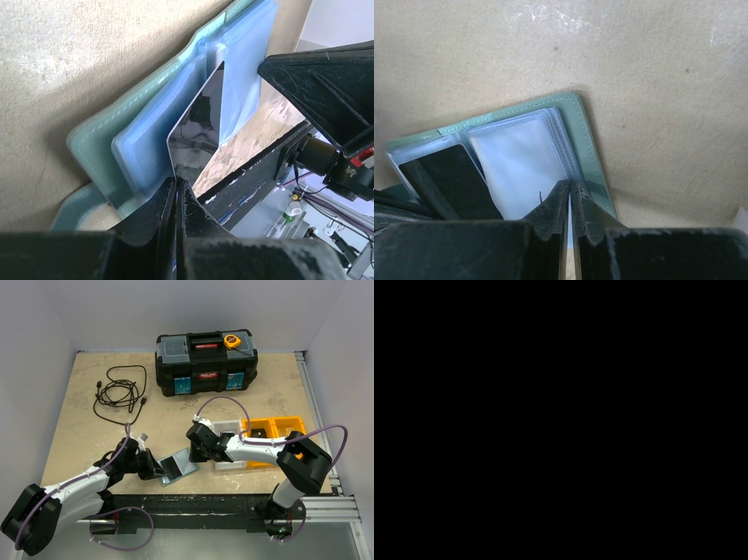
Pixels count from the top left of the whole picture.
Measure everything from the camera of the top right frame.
the black card at (447, 180) lateral position vs fingertips = 8.8 cm to the left
lens-to-black card at (447, 180) distance = 18.0 cm
